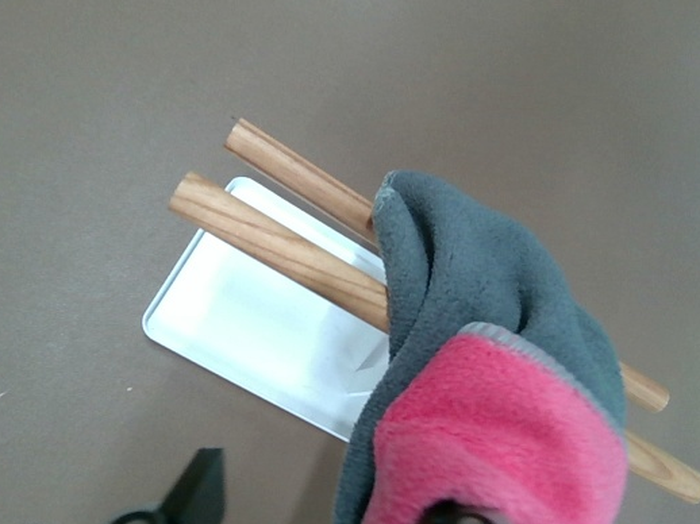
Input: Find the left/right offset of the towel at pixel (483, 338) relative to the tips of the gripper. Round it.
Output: About 5 centimetres to the right, I think.
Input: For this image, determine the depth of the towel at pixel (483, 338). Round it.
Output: 15 centimetres.
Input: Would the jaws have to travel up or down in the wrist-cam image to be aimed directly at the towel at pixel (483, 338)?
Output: Up, as the camera sees it.
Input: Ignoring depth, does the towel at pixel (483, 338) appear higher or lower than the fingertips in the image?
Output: In the image, the towel at pixel (483, 338) appears higher than the fingertips.
